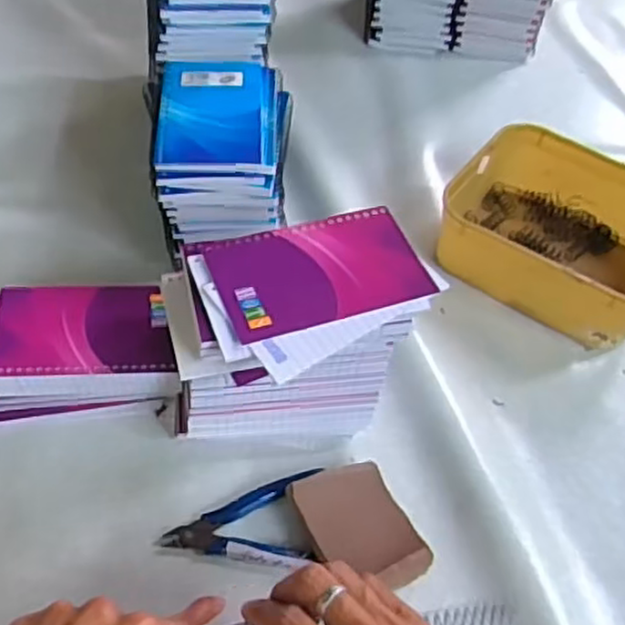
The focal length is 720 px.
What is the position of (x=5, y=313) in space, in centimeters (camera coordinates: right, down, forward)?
(-21.9, 0.3, 50.5)

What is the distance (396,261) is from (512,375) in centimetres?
18.4

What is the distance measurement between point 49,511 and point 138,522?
0.060 m

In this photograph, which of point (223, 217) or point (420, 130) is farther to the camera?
point (420, 130)

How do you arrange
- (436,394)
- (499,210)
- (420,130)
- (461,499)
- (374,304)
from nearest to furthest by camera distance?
1. (374,304)
2. (461,499)
3. (436,394)
4. (499,210)
5. (420,130)

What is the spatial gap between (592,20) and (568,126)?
28.2cm

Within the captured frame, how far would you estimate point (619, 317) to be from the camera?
579 millimetres

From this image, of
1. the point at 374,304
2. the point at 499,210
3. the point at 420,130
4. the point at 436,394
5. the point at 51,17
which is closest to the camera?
the point at 374,304

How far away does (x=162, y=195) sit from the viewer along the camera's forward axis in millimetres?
555

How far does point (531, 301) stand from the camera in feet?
1.996

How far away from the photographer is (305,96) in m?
0.800

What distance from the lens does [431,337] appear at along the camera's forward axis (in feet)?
1.936

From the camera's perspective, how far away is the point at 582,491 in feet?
1.703

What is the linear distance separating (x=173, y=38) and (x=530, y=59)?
0.472m

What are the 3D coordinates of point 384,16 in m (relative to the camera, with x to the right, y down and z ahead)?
(0.082, -0.335, 0.855)

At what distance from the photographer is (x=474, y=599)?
451 millimetres

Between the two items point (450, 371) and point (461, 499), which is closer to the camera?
point (461, 499)

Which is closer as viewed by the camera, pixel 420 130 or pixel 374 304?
pixel 374 304

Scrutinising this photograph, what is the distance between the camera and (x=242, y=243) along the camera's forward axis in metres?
0.449

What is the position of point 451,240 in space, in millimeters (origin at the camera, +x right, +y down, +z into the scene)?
(117, -59, 617)

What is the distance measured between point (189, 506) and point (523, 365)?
29.1 cm

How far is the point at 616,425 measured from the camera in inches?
22.30

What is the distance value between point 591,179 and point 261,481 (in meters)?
0.426
